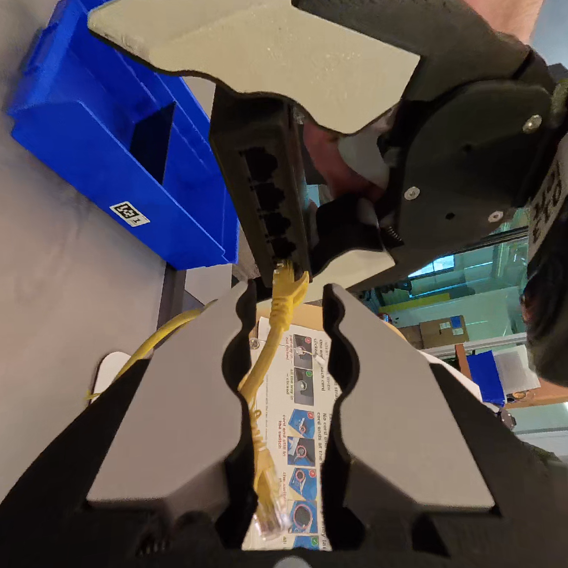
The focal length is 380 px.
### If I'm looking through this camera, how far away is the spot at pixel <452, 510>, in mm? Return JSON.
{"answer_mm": 58}

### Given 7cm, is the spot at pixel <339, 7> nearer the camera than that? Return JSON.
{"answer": false}

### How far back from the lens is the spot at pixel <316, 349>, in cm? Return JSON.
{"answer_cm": 43}

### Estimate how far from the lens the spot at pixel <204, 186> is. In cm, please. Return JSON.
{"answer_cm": 68}

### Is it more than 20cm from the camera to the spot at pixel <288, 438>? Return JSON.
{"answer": true}

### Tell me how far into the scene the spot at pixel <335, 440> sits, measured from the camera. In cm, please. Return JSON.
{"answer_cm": 7}

